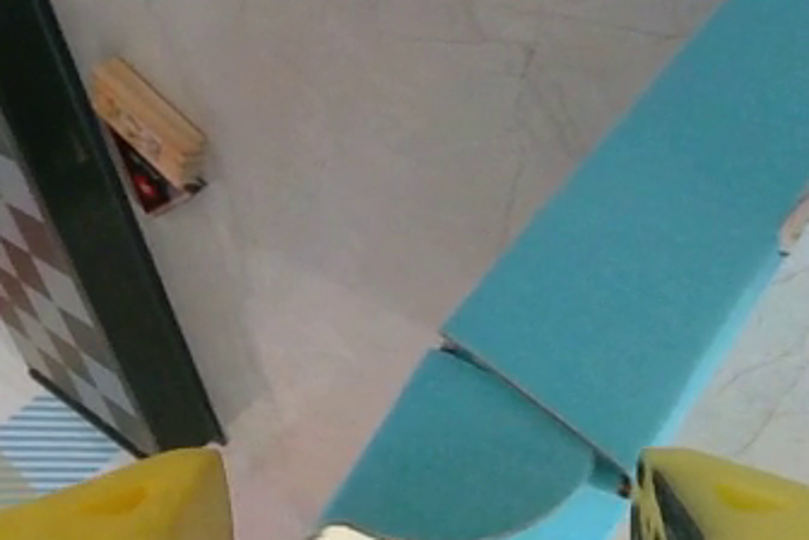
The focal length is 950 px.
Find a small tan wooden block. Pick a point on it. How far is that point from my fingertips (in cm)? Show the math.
Where the fingertips would meet: at (427, 497), depth ≈ 9.3 cm
Small tan wooden block: at (126, 102), depth ≈ 42.0 cm
Forward = object depth - fingertip depth = 42.0 - 9.3 = 32.7 cm
Right of the fingertips ≈ -12.9 cm
Down from the fingertips ≈ -5.2 cm
Total distance = √(forward² + right² + down²) = √(32.7² + (-12.9)² + (-5.2)²) = 35.5 cm
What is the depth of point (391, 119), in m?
0.325
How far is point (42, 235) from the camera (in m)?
0.507
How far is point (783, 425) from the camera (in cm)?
28.1
